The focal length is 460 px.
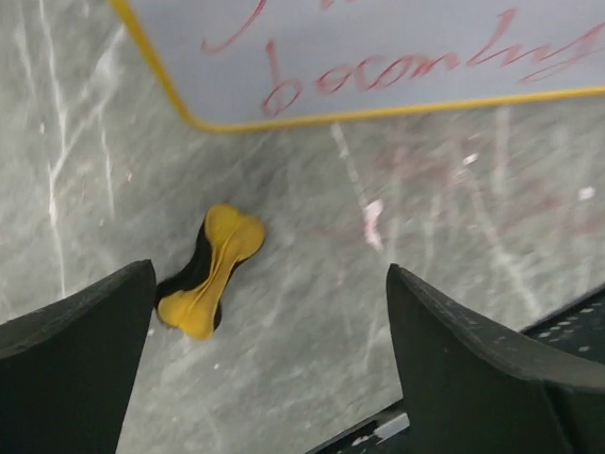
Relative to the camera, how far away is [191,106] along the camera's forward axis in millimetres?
234

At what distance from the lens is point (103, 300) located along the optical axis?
108mm

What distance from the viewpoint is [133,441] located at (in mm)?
267

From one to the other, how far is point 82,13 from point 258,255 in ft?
0.538

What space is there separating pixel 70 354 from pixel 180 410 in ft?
0.658

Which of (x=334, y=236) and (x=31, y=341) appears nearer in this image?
(x=31, y=341)

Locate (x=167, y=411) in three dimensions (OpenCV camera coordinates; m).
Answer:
(-0.080, 0.110, 0.272)

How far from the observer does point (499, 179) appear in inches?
12.80

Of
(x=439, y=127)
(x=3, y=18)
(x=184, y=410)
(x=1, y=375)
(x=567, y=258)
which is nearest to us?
(x=1, y=375)

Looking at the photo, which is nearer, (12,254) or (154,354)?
(12,254)

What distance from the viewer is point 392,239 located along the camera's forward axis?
305mm

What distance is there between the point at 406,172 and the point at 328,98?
0.087 meters

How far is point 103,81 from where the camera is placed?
24.4 centimetres

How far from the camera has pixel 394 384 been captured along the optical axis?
316mm

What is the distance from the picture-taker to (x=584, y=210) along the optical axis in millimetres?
350

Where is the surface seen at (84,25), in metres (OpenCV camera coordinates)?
(-0.116, -0.108, 0.239)

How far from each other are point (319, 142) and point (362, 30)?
0.328 ft

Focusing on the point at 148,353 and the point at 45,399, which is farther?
the point at 148,353

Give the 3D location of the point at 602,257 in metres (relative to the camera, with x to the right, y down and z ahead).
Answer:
(0.232, 0.023, 0.360)

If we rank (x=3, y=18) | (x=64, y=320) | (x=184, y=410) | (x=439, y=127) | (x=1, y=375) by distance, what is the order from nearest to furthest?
(x=1, y=375)
(x=64, y=320)
(x=3, y=18)
(x=184, y=410)
(x=439, y=127)

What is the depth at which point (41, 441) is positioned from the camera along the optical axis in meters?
0.083

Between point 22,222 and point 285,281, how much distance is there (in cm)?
15.1

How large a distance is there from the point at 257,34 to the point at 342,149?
0.119 meters
